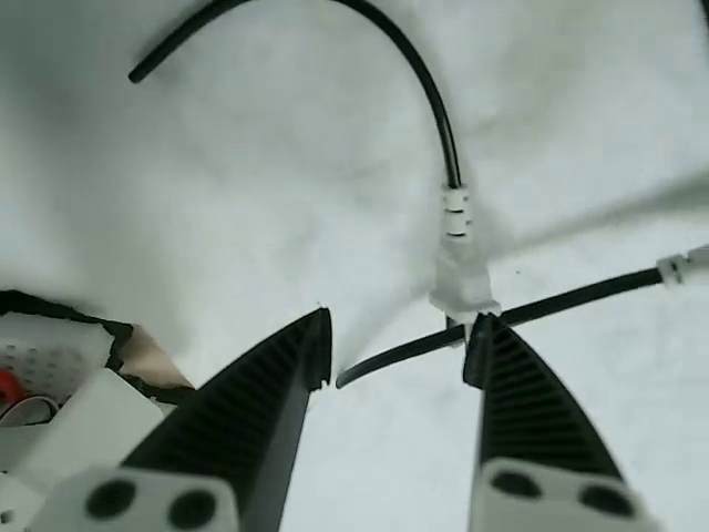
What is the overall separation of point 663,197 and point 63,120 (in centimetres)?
18.0

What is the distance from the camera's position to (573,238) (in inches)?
5.79

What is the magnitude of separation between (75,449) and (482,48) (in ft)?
0.649

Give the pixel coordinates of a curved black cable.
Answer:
(415,67)

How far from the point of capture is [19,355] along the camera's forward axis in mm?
211

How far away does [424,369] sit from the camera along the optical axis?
190 millimetres

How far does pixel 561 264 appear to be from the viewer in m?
0.153

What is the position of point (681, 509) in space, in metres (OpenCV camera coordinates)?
(0.131, 0.100, 0.206)

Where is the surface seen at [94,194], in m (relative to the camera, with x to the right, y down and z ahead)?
(-0.094, -0.025, 0.174)

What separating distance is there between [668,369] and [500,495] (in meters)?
0.124

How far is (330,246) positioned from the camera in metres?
0.166

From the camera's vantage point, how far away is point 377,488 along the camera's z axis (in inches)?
9.58

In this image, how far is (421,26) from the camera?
12.4 cm

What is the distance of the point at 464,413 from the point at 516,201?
95mm

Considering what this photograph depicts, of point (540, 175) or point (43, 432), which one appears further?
point (43, 432)

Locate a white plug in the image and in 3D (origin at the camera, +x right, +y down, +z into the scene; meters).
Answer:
(460, 276), at (0.030, 0.003, 0.156)

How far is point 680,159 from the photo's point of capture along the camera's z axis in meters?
0.129

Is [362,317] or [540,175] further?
[362,317]

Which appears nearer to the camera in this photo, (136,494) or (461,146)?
(136,494)
